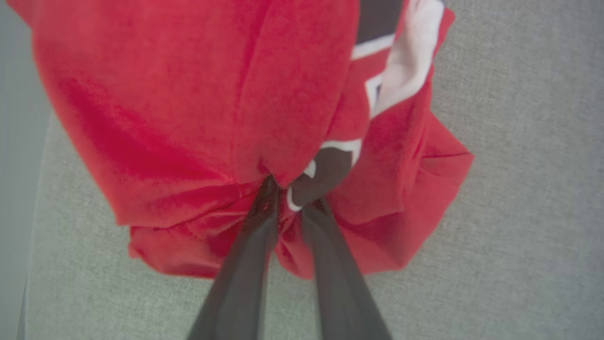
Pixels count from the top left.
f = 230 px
* **the spot at pixel 178,328 camera distance:** 135 mm
* **distance from the spot at pixel 390,311 to the spot at pixel 178,328:** 126 mm
* **the spot at pixel 390,311 depth estimate:** 127 mm
* **the spot at pixel 452,220 observed depth:** 124 mm
* **the spot at pixel 501,159 z-depth:** 123 mm
